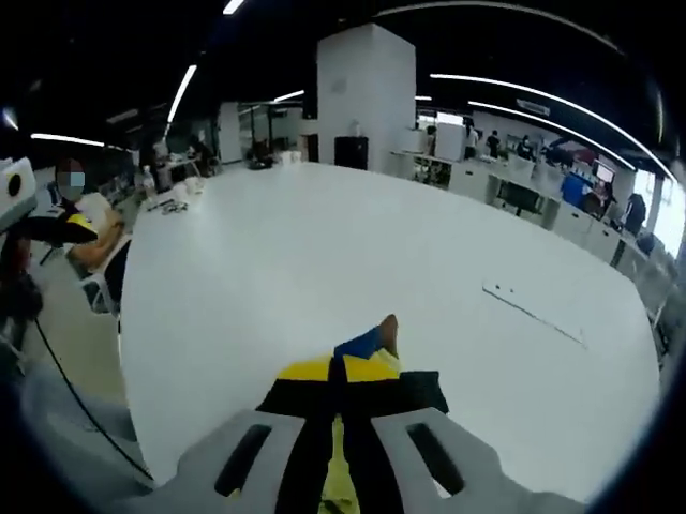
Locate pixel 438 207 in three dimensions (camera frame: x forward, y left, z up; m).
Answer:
(0.719, -0.347, 0.178)

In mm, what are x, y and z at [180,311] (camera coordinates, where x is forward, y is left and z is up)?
(316, 273, -91)

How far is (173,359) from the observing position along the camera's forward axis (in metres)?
0.23

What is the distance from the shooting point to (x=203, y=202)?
82.8 centimetres

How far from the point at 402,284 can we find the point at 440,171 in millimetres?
4001

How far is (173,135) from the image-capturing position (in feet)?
13.30

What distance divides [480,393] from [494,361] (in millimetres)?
58

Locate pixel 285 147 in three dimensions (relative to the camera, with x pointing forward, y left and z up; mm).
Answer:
(5954, 1548, 3257)

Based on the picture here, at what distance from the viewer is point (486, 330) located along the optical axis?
0.28 metres

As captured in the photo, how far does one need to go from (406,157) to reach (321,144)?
1263 millimetres

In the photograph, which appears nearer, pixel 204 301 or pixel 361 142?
pixel 204 301

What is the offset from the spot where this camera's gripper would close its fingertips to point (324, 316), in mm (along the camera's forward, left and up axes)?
(194, 32, -29)

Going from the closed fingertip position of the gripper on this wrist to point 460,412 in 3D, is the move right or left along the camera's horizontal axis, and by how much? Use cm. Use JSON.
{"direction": "right", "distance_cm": 12.4}

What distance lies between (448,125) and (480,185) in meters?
0.69

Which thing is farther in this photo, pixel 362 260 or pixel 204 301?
pixel 362 260

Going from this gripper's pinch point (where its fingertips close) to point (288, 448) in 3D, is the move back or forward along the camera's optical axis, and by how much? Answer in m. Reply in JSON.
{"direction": "back", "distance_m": 0.084}

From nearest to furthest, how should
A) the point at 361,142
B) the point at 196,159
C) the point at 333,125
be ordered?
1. the point at 361,142
2. the point at 333,125
3. the point at 196,159

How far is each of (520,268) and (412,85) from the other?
330.9 cm

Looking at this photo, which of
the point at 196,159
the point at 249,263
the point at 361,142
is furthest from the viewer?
the point at 196,159

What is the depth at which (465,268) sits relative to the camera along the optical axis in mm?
416

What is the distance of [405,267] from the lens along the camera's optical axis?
0.42 meters

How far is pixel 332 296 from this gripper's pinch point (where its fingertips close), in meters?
0.23

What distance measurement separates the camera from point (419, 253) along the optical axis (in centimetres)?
46.6

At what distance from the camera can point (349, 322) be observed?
12.25 inches

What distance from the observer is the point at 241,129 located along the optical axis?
5.28m

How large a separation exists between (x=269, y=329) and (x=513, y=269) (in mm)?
514

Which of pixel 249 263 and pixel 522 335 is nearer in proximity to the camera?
pixel 522 335
